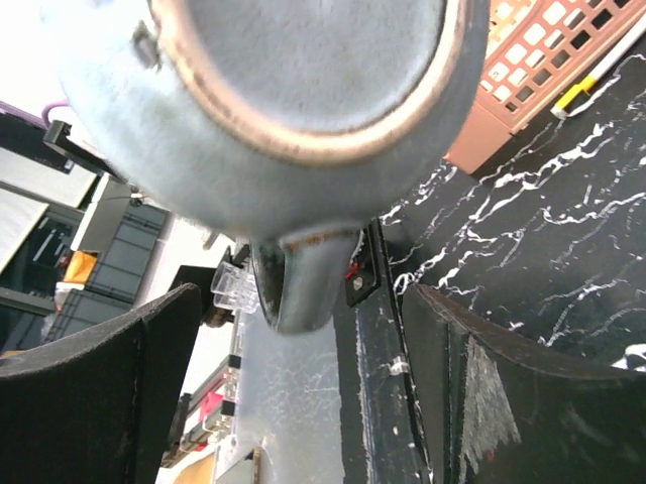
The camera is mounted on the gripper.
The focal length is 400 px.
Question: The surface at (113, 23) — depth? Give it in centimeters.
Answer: 6.0 centimeters.

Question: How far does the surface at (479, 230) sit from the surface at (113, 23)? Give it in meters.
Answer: 0.413 meters.

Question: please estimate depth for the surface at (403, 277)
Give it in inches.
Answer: 19.9 inches.

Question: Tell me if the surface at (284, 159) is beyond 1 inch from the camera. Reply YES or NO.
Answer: YES.

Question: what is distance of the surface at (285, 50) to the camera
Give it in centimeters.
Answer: 6.3 centimeters.

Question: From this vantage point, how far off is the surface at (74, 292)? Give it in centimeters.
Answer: 234.8 centimeters.

